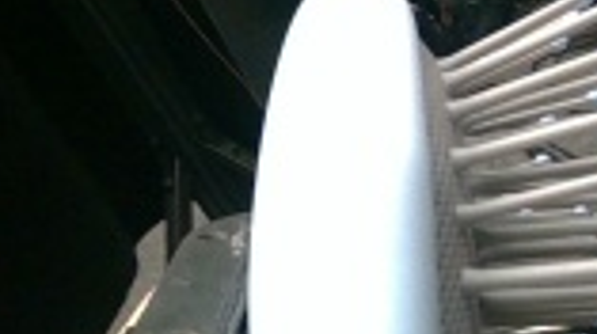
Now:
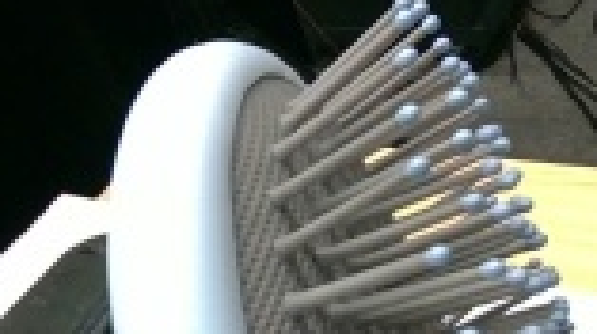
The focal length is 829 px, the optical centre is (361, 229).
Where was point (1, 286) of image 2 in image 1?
out of view
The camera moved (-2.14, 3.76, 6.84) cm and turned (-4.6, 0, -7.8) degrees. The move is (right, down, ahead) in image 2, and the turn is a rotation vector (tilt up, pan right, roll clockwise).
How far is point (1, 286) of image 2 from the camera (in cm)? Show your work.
In image 1: out of view, so can't triangulate
Depth by eye ≈ 48.1 cm
